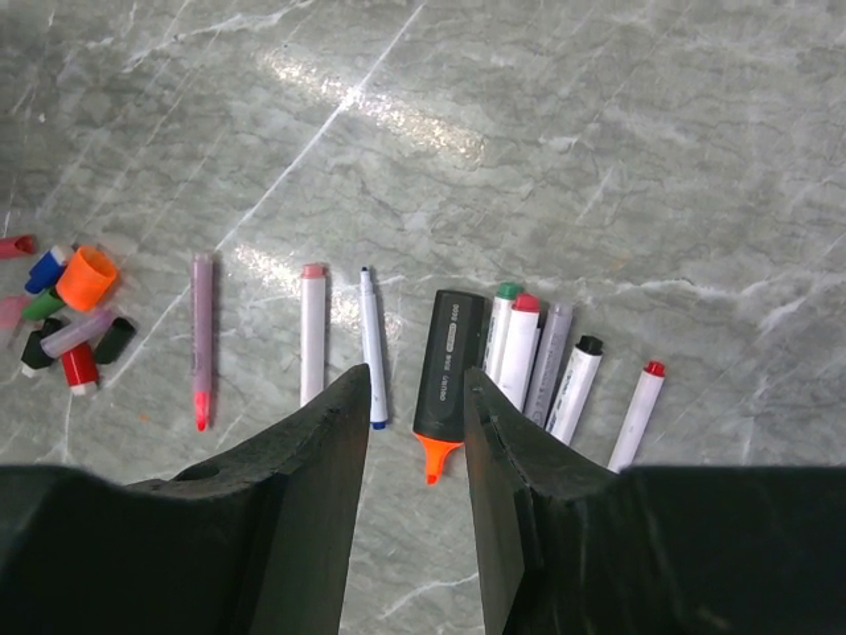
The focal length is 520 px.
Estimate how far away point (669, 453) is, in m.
0.245
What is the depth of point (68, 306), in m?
0.325
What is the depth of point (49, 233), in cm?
32.2
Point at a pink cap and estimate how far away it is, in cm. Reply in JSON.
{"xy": [312, 270], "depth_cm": 27.1}
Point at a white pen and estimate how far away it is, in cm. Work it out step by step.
Location: (372, 334)
Edges: (365, 267), (379, 429)
Size in pixels = sqrt((379 - 365)^2 + (429 - 267)^2) = 163 px
Real size ≈ 8.5 cm
Depth = focal length * real size / size in pixels = 520 * 8.5 / 163 = 27.1 cm
